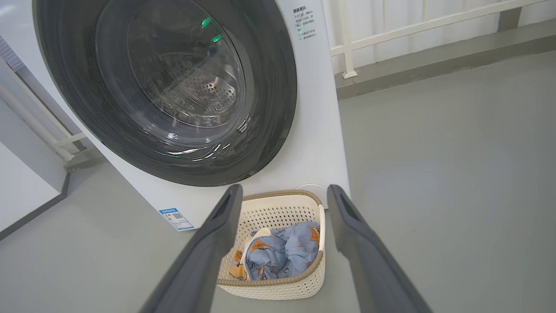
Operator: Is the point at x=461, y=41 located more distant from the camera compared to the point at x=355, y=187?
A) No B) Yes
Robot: B) Yes
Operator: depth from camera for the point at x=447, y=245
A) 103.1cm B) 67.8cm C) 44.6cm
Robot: C) 44.6cm
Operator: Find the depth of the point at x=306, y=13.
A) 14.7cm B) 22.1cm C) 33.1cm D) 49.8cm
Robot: C) 33.1cm
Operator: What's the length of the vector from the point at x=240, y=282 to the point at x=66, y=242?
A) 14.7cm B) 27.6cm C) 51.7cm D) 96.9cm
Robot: D) 96.9cm
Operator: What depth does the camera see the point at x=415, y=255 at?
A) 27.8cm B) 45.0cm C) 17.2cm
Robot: B) 45.0cm
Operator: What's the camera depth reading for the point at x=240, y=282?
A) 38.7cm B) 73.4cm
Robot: A) 38.7cm
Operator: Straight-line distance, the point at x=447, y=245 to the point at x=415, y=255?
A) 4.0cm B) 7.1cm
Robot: B) 7.1cm
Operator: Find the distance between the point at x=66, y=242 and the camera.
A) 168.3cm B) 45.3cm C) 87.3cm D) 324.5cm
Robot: C) 87.3cm
